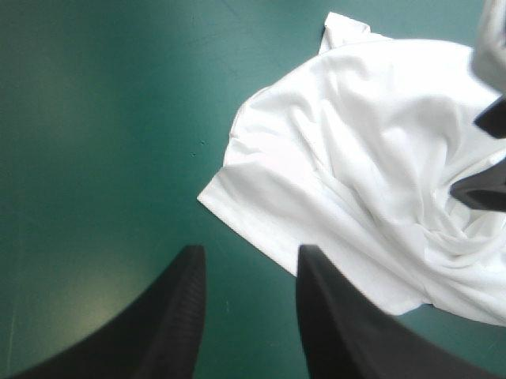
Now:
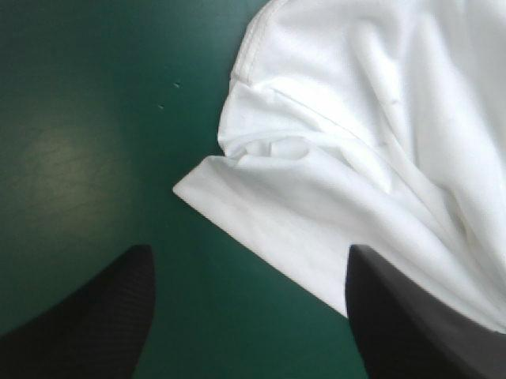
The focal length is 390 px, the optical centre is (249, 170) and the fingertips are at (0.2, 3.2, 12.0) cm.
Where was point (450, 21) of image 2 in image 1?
[338, 102]
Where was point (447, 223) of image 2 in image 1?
[358, 209]
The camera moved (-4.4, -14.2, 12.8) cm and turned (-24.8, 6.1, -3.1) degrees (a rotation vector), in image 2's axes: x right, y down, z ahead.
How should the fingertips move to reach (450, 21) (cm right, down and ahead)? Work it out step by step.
In image 1: (338, 102)
Lens distortion: small
Without the rotation = (338, 102) rotated by (24.8, -6.1, 3.1) degrees = (317, -91)
Parallax in x = 317 - 450 = -133 px
Pixels from centre = 317 - 249 = 68 px
Depth = (focal length × move right - pixels from centre × move ahead) / parallax = (390 × (-4.4) - 68 × 12.8) / (-133) = (-1716 - 870.4) / (-133) = -2586.4 / (-133) = 19.4 cm
Right of the camera ≈ 9.8 cm
Down from the camera ≈ -7.3 cm
From the fingertips = (right, down, depth) - fingertips = (9.8, -7.3, 19.4) - (0.2, 3.2, 12.0) = (9.6, -10.5, 7.4) cm
Would the fingertips close on that exact spot? no
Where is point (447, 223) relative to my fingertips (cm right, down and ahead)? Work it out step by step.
In image 1: (358, 209)
Lens distortion: small
Without the rotation = (358, 209) rotated by (24.8, -6.1, 3.1) degrees = (320, 41)
Parallax in y = 41 - 223 = -182 px
Pixels from centre = 41 - 170 = -129 px
Depth = (focal length × move down - pixels from centre × move ahead) / parallax = (390 × (-14.2) - (-129) × 12.8) / (-182) = (-5538 - (-1651.2)) / (-182) = -3886.8 / (-182) = 21.4 cm
Right of the camera ≈ 10.7 cm
Down from the camera ≈ 2.9 cm
From the fingertips = (right, down, depth) - fingertips = (10.7, 2.9, 21.4) - (0.2, 3.2, 12.0) = (10.5, -0.3, 9.4) cm
Would the fingertips close on that exact spot? no
